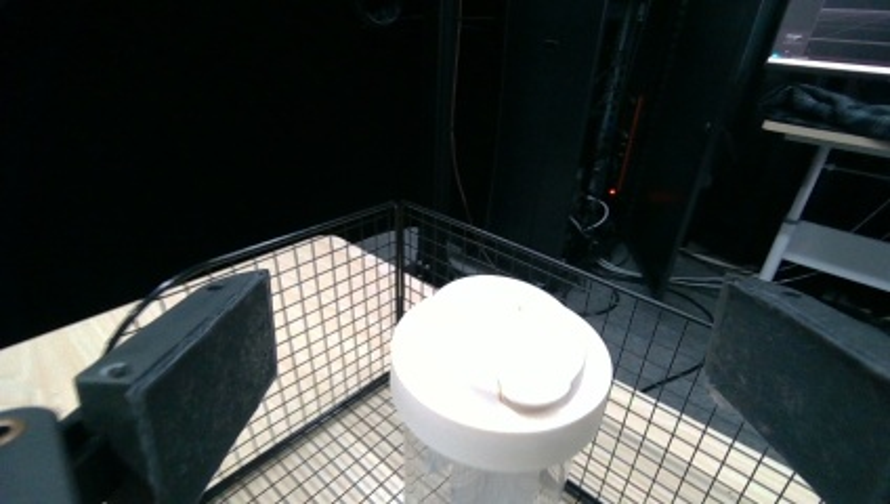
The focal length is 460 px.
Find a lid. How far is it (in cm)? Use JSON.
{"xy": [502, 372], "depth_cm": 14.9}
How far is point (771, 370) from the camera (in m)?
0.076
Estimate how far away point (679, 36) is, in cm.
134.7
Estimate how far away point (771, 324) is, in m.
0.076
